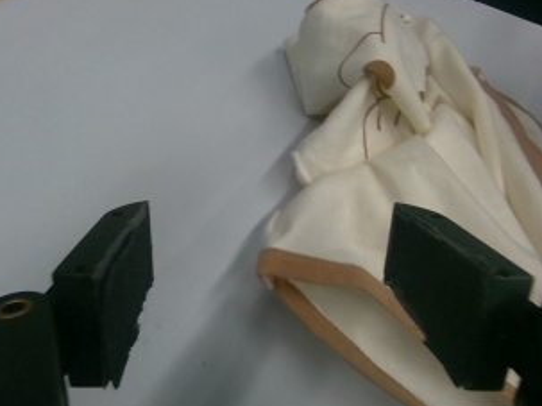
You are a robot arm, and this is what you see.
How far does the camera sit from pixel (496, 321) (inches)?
2.8 inches
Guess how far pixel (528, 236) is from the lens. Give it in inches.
7.7 inches
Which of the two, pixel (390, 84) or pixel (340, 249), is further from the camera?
pixel (390, 84)
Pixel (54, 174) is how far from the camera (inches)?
6.7 inches
